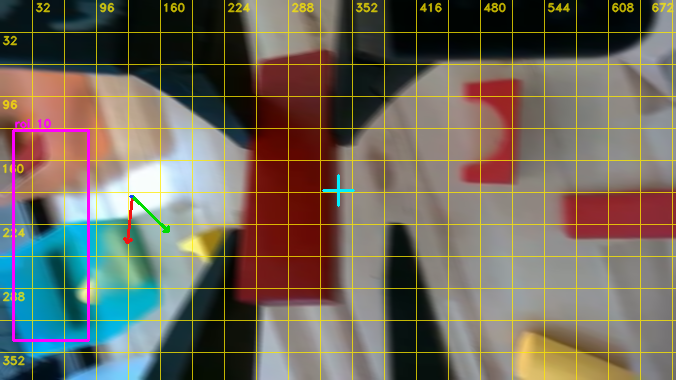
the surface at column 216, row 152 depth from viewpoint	33.1 centimetres
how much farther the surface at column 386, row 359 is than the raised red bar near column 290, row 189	19.3 centimetres
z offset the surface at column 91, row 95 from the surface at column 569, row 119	18.9 centimetres
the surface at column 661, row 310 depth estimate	20.2 centimetres
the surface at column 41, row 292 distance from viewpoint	44.5 centimetres
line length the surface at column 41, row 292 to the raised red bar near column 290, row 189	52.8 centimetres
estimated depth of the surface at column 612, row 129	19.9 centimetres
